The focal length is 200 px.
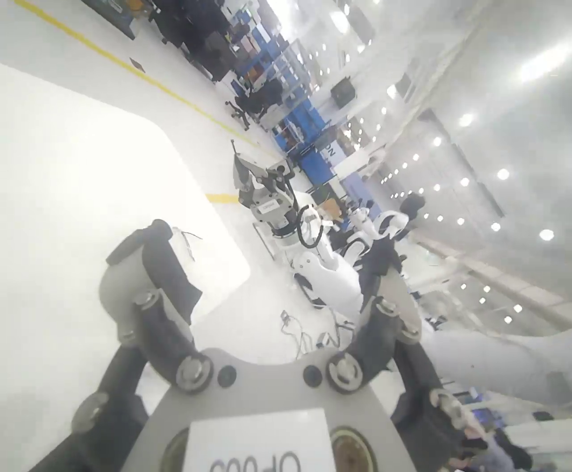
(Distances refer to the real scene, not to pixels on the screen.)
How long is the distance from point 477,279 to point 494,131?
368.4 centimetres

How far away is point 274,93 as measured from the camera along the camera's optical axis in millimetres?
3987

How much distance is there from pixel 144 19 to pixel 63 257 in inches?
172.22

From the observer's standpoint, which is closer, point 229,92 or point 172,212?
point 172,212

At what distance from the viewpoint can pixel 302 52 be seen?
223.31 inches

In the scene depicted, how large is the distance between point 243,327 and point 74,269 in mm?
1300

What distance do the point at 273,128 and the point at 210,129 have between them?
15.937ft

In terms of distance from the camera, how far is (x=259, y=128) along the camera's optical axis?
18.677 ft

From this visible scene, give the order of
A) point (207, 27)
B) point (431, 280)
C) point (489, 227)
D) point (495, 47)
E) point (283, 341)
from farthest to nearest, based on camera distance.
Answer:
1. point (431, 280)
2. point (489, 227)
3. point (495, 47)
4. point (207, 27)
5. point (283, 341)

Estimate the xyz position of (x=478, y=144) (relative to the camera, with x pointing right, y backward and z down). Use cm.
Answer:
(473.2, -463.1, -209.0)

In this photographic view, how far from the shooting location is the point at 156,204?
48.2 centimetres

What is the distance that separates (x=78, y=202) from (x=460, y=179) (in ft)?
24.264

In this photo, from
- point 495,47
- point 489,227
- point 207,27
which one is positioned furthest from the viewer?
point 489,227

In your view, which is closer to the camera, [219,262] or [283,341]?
[219,262]

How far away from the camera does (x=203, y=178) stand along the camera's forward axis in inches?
78.29

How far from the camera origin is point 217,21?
3.313 m

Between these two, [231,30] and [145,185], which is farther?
[231,30]

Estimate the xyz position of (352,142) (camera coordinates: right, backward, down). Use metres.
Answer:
(2.781, -7.177, -3.304)

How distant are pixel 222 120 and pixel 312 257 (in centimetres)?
377.4

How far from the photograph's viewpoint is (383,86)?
20.307 ft

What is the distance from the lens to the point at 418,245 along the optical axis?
6.455m

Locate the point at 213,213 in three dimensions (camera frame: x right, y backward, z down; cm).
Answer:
(-20.1, -65.0, -6.8)

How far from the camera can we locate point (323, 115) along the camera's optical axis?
22.411 ft
